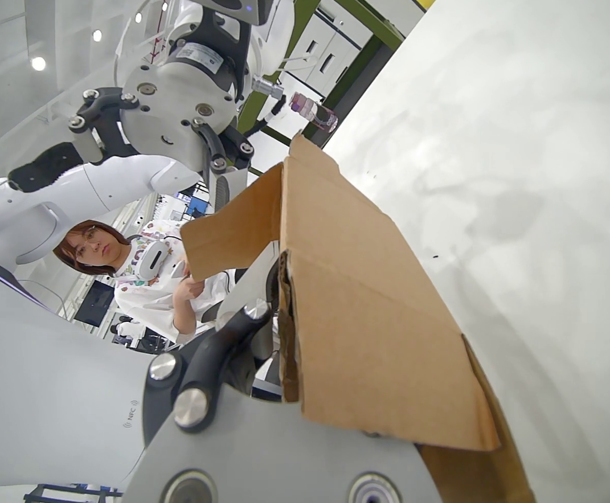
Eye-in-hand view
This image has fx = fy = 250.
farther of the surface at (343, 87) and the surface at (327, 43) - The surface at (327, 43).
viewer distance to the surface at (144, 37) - 4.32m.
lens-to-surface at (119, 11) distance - 3.51m.
